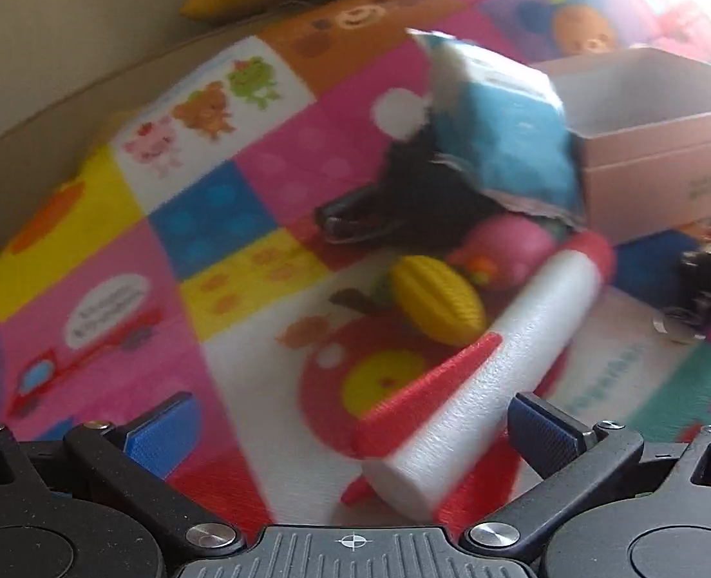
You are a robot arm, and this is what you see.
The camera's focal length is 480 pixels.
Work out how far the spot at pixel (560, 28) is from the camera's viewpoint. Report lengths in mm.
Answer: 412
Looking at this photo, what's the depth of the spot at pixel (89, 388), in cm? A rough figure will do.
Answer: 27
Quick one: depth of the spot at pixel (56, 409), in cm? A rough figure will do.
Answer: 26
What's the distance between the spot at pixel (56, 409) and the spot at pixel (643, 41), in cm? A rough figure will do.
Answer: 65
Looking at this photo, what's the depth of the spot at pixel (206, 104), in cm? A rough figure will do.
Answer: 43
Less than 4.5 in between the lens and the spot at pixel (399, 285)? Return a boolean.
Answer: False
